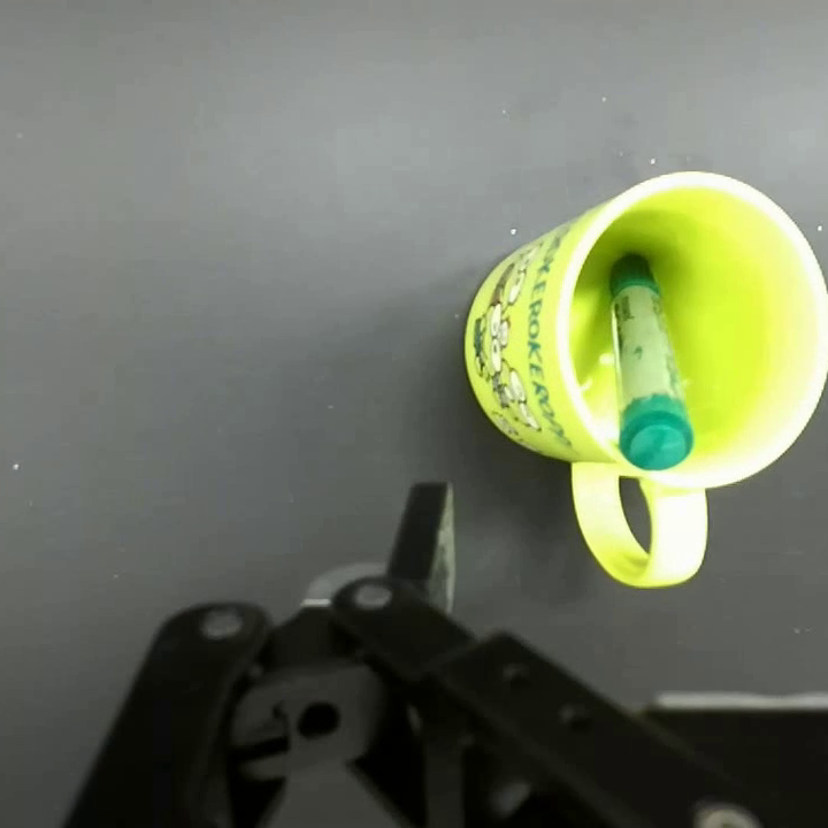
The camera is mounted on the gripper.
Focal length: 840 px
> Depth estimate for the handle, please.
roughly 25.3 centimetres
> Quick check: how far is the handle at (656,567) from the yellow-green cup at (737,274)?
roughly 9.6 centimetres
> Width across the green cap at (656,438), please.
roughly 1.8 centimetres
